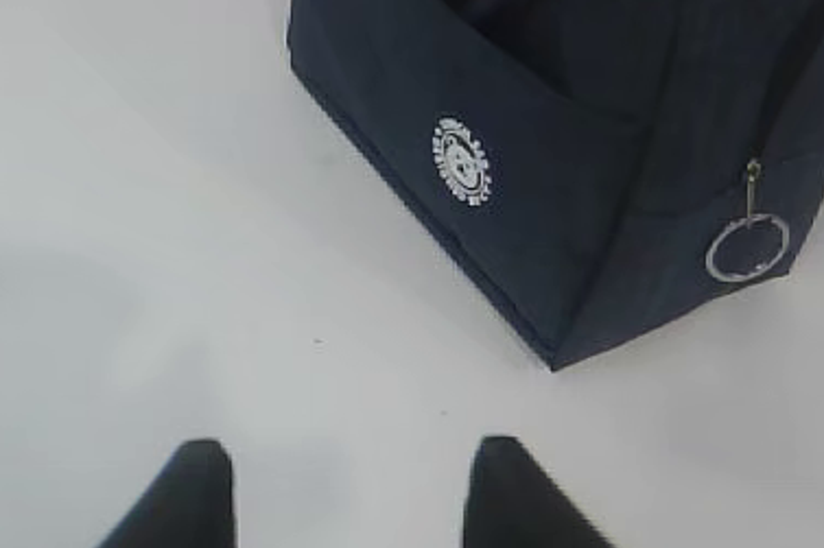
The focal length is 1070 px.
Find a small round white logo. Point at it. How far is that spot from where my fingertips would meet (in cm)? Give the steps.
Where the fingertips would meet: at (348, 516), depth ≈ 12.0 cm
Small round white logo: at (462, 160), depth ≈ 38.7 cm
Ahead = object depth − fingertip depth = 38.7 − 12.0 = 26.7 cm
Right of the fingertips ≈ 4.6 cm
Down from the fingertips ≈ -5.8 cm
Distance = √(ahead² + right² + down²) = √(26.7² + 4.6² + (-5.8)²) = 27.7 cm
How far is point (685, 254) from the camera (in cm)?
36.1
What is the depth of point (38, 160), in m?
0.471
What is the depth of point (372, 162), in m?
0.467
